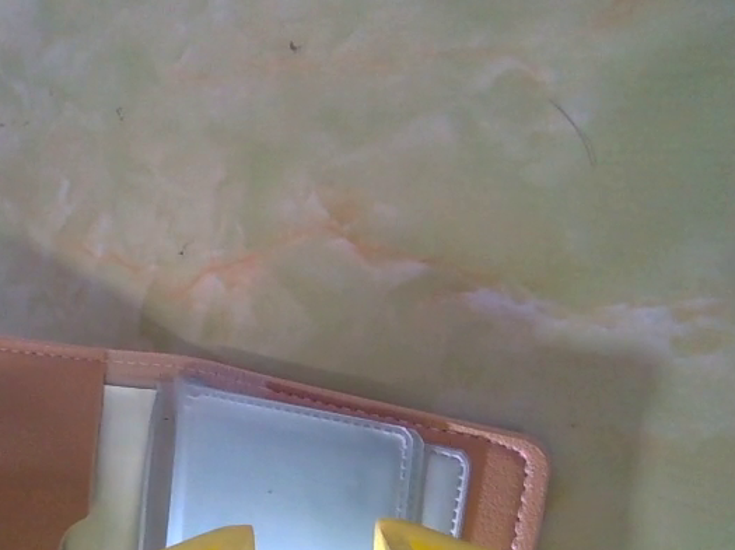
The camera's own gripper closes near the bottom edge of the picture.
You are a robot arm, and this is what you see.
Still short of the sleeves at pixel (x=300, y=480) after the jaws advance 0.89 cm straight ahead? Yep
